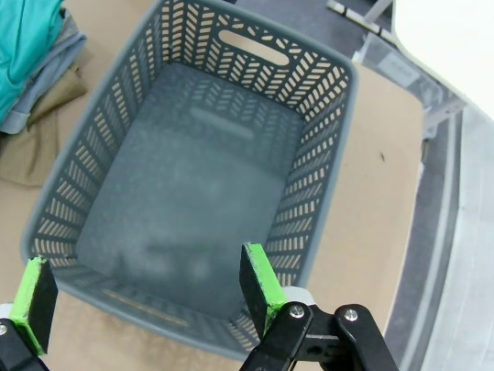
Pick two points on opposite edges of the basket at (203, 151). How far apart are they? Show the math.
Real size ≈ 23.1 cm
Edges: (82, 118), (322, 227)
Size in the image = sqrt((322 - 82)^2 + (227 - 118)^2) = 264 px
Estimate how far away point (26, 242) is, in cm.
23.5
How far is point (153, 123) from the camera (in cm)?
40.7
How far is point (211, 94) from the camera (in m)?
0.427
